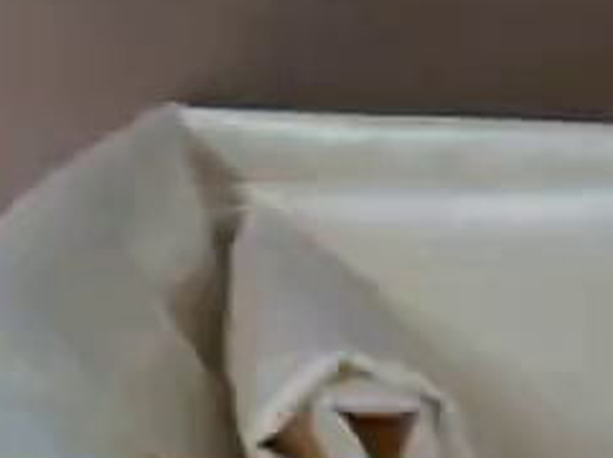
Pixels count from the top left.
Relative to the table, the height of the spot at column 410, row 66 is 0.0 centimeters.
